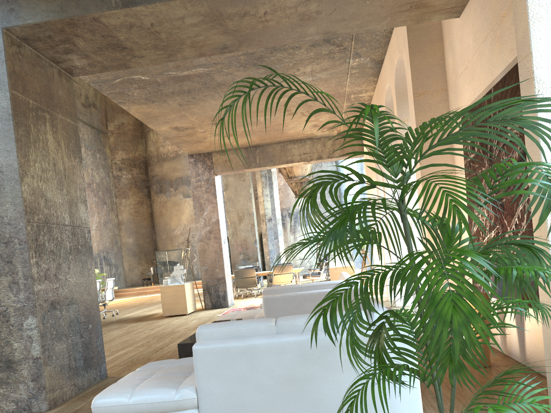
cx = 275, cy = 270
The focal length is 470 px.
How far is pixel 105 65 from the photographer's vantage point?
487cm

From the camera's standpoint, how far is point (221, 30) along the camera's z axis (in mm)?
4406

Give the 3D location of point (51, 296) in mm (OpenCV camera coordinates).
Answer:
(-2025, 237, 4273)

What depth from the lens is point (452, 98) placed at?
515cm

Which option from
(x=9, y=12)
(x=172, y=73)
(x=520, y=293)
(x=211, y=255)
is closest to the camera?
(x=520, y=293)

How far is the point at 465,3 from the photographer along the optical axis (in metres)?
4.38

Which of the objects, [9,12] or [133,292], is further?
[133,292]

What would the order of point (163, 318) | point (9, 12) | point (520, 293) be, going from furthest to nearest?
point (163, 318)
point (9, 12)
point (520, 293)

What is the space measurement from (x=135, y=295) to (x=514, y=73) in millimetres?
21557

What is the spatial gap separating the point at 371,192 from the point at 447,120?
9.80 m

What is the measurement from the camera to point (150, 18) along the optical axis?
405 cm

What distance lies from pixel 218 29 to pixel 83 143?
2097 centimetres

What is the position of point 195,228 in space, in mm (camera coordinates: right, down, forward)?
(-4328, -2268, 25441)

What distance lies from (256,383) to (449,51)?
167 inches

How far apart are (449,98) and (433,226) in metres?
3.97

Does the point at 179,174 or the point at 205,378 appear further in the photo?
the point at 179,174

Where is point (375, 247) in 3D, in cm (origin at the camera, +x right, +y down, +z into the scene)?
(239, -55, 1133)

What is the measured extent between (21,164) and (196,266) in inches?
849

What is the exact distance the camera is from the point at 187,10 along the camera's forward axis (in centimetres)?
399

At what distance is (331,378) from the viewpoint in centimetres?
284

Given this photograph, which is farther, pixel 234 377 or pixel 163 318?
pixel 163 318

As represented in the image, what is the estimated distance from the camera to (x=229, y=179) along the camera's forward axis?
18.6m

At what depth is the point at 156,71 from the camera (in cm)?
656
